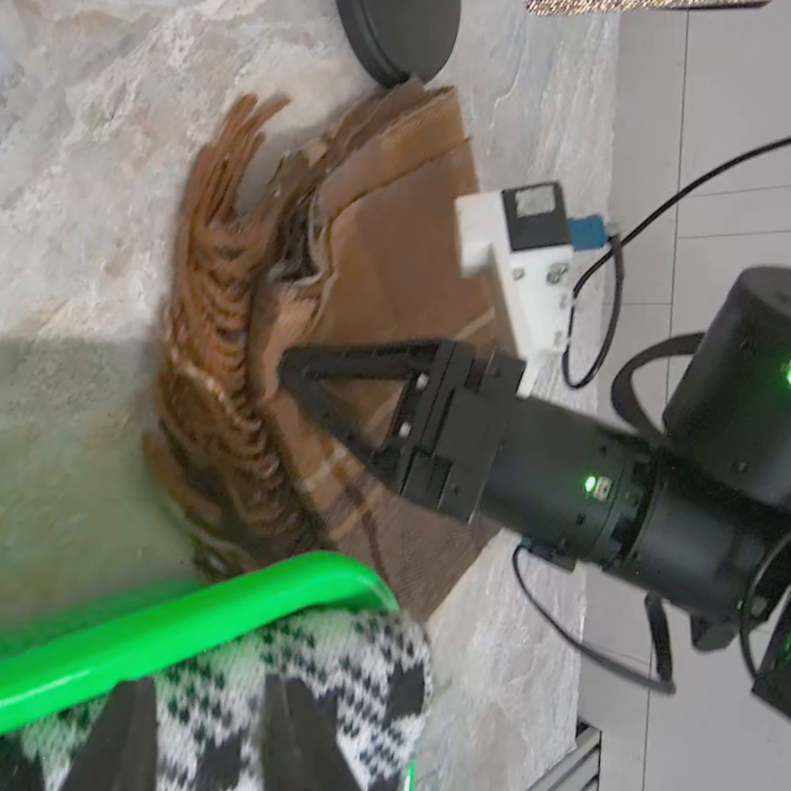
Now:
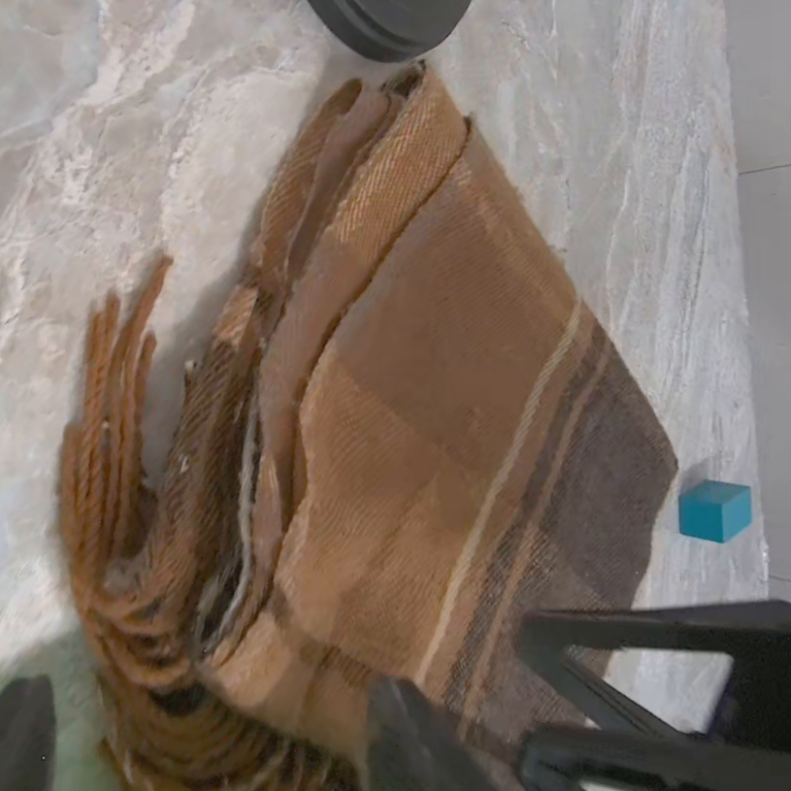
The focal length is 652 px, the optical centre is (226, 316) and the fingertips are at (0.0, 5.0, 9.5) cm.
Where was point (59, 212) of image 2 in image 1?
[166, 66]
